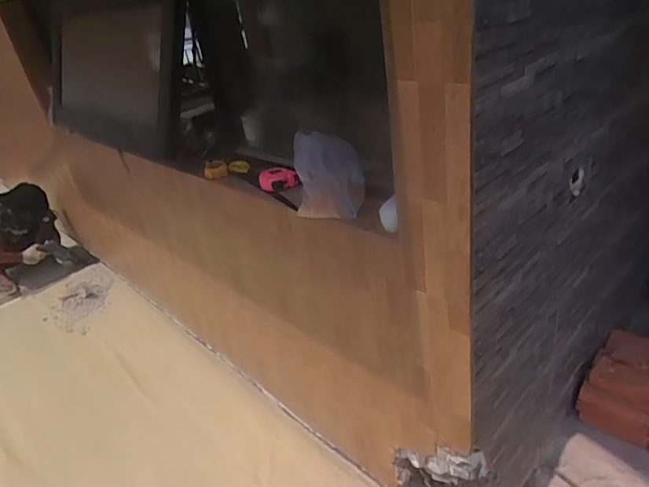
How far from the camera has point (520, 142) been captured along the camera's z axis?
78.4cm

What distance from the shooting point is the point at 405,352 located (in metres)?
1.033

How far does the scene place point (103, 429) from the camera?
197.0cm

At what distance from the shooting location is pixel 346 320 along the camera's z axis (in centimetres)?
115.2

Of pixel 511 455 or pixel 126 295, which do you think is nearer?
pixel 511 455

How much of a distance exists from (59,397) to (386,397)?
1.704m

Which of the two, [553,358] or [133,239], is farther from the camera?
[133,239]

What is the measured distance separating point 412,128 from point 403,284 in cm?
33.6

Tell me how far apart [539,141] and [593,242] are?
0.527 m

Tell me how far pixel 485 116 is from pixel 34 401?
7.489 feet

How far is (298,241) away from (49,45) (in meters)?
1.589

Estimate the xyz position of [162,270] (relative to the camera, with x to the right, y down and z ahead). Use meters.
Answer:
(-0.682, 0.114, 1.986)

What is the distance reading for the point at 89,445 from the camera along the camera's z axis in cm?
190.2

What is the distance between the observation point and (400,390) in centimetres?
111.5

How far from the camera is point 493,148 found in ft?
2.384

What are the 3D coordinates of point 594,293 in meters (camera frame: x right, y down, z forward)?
(0.762, 0.141, 1.334)

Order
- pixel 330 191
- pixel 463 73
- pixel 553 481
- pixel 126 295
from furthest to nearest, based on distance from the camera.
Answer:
pixel 126 295
pixel 553 481
pixel 330 191
pixel 463 73

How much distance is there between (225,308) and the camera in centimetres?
166.3

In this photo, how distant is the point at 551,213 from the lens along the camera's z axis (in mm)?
974

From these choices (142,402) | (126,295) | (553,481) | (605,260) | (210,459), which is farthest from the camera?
(126,295)

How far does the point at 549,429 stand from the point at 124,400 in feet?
5.580

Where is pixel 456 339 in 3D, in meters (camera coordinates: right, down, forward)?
(0.250, 0.182, 0.894)

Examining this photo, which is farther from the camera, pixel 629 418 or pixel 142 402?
pixel 142 402
